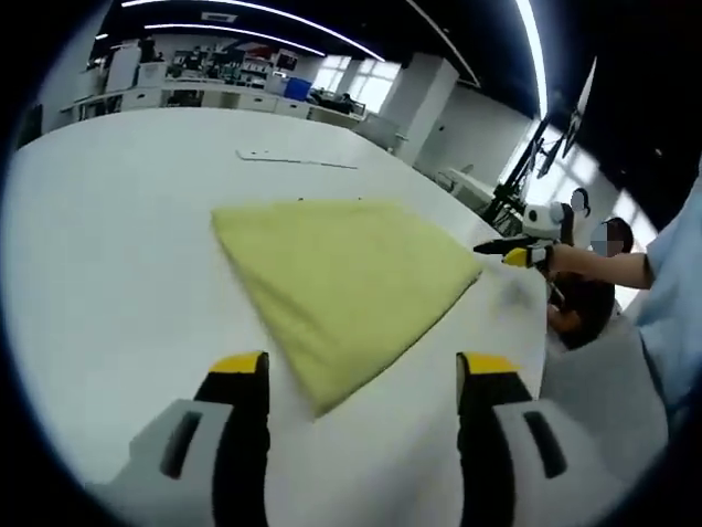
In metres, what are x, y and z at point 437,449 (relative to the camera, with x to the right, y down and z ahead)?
(0.063, 0.141, 0.124)

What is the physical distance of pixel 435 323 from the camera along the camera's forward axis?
0.769 ft

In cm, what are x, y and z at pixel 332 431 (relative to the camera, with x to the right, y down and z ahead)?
(-1.3, 10.6, 11.9)

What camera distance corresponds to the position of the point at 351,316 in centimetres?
18.9

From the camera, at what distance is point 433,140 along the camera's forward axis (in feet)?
13.854

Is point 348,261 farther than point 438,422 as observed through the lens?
Yes

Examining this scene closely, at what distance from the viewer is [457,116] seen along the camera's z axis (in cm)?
373.1

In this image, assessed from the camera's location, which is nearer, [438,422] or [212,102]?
[438,422]

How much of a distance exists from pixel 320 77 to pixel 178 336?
7572 millimetres

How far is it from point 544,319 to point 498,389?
1.481 ft

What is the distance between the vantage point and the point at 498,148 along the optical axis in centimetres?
342.1

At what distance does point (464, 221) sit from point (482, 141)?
14.428 ft

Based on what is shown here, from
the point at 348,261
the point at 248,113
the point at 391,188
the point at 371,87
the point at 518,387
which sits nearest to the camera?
the point at 518,387

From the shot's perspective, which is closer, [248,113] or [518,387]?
[518,387]

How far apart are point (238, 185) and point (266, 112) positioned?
2.126m

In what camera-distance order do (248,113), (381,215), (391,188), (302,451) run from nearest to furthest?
(302,451) → (381,215) → (391,188) → (248,113)

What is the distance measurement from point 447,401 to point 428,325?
0.082m

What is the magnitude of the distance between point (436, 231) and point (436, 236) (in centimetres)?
2.5

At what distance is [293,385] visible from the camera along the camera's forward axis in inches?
5.29

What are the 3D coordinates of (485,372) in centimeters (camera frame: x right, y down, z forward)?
(6.0, 5.0, 8.3)

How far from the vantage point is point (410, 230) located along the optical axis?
14.32 inches

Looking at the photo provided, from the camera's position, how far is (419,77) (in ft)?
10.007

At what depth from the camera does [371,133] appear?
8.483 ft
